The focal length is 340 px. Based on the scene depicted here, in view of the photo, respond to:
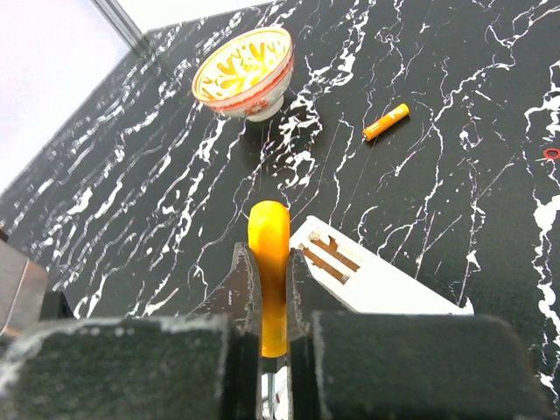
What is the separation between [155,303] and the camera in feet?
0.969

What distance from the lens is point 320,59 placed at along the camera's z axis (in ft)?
1.316

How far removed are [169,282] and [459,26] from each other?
36.9cm

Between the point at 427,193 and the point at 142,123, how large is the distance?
413 mm

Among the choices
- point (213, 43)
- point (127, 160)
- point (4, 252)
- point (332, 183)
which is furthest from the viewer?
point (213, 43)

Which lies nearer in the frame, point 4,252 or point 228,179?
point 4,252

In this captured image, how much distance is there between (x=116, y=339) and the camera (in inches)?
1.40

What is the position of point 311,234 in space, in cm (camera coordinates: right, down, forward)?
(2.0, 1.5, 24.7)

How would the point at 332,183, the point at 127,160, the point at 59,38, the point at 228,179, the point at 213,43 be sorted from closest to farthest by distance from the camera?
the point at 332,183
the point at 228,179
the point at 127,160
the point at 213,43
the point at 59,38

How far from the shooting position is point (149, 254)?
333 mm

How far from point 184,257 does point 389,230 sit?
18.2cm

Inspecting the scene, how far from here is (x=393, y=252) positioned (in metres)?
0.234

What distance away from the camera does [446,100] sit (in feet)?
0.949

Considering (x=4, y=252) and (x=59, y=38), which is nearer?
(x=4, y=252)

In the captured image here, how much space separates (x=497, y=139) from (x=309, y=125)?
0.165 meters

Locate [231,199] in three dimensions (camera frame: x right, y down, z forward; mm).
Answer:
(-50, -14, 329)

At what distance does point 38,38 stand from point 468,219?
2.438 feet

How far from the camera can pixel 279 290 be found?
13.0cm

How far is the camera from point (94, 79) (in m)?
0.686

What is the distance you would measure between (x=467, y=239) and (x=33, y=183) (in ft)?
1.991

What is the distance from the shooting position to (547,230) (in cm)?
20.2

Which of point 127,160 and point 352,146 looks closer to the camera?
point 352,146

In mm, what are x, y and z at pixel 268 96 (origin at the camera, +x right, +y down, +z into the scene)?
(-15, -113, 330)
